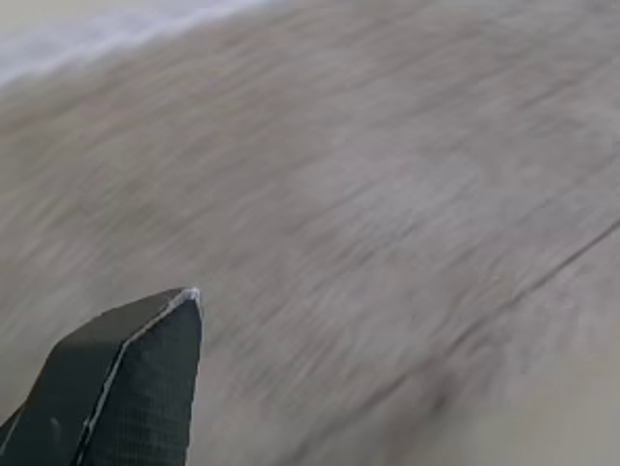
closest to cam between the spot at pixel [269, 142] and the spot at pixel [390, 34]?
The spot at pixel [269, 142]
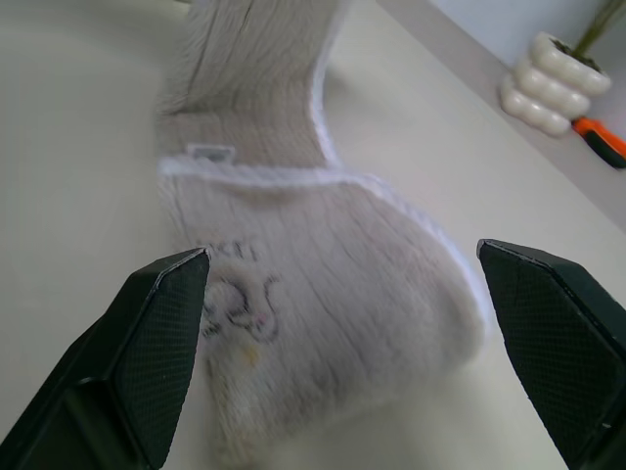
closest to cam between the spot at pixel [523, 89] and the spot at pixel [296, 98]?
The spot at pixel [296, 98]
